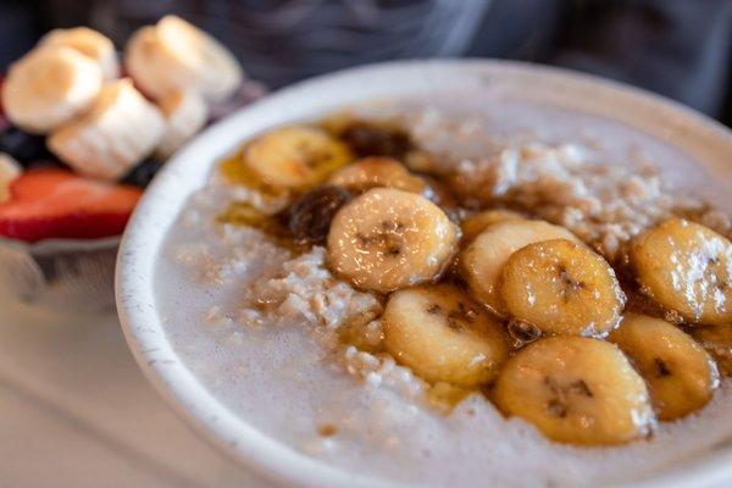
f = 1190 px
Depth-wise, of the banana slice at (576, 392) and the raisin at (376, 140), the nearer is the banana slice.
The estimated depth of the glossy banana topping at (391, 240) from the camera is 10.5 inches.
The z-distance from the camera to pixel (342, 394) is 9.4 inches.
A straight line from the glossy banana topping at (391, 240) to the banana slice at (576, 392) would be 2.2 inches long.
